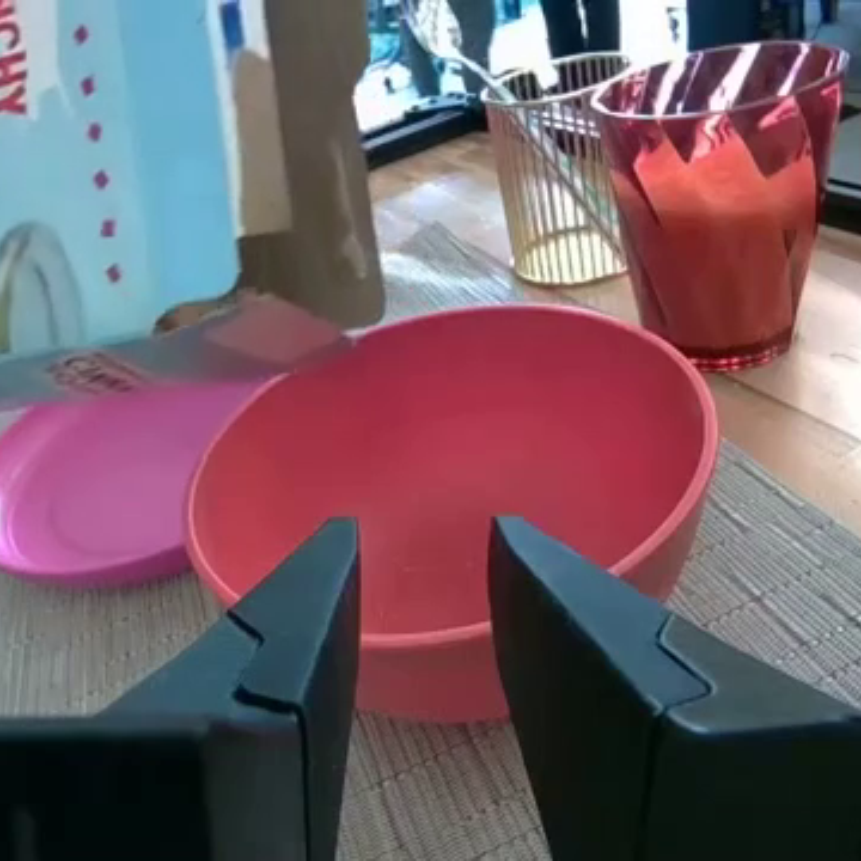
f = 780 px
Would the orange drink near 716,192 sit on the right once the photo is rotated through 180 degrees? no
If I tell the robot to shift its gripper rightward in the camera frame, will that help it reach the orange drink near 716,192? yes
